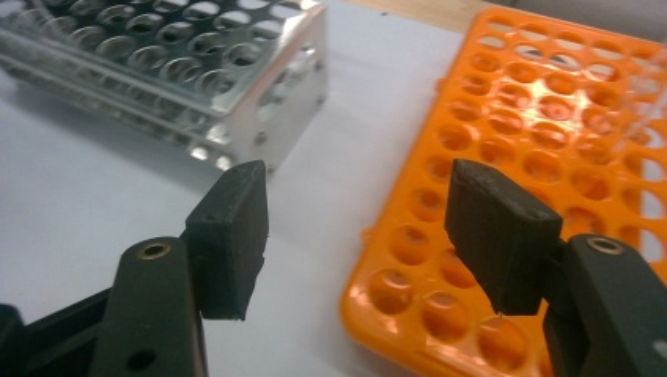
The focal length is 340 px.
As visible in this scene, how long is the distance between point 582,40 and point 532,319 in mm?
194

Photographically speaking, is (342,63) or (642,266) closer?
(642,266)

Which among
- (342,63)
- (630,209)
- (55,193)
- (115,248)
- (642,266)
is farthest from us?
(342,63)

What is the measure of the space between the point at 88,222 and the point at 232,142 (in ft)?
0.376

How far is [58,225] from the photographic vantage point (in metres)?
0.213

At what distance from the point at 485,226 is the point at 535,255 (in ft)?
0.045

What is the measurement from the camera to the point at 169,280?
0.062 metres

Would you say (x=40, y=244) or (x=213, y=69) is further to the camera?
(x=40, y=244)

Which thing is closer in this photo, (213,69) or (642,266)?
(642,266)

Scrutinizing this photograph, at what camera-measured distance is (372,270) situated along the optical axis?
0.142 m

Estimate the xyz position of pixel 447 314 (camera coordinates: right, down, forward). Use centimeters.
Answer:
(4.5, 4.9, 13.2)

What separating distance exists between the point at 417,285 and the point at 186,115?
0.515ft

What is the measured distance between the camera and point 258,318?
181mm

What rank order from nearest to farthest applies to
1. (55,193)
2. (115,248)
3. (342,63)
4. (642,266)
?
(642,266) < (115,248) < (55,193) < (342,63)

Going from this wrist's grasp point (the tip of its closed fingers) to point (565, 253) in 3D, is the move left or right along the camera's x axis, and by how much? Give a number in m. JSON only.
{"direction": "right", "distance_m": 0.039}

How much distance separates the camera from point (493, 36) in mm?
226

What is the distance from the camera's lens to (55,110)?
26.9 centimetres

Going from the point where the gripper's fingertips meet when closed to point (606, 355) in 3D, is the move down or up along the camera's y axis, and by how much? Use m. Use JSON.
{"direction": "down", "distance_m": 0.019}

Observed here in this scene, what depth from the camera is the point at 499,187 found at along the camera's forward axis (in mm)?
84

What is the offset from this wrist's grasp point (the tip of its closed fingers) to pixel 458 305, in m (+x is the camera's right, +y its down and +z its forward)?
(0.040, 0.040, 0.022)

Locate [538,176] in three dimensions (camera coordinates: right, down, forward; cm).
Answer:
(10.0, -0.6, 16.6)

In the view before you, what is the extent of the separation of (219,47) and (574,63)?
0.212 meters

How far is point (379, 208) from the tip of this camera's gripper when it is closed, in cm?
10.4

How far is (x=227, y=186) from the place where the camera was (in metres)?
0.086

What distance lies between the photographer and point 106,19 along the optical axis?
0.202m

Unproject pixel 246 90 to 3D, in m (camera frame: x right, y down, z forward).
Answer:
(-0.043, -0.048, 0.168)

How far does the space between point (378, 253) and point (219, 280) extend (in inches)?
3.36
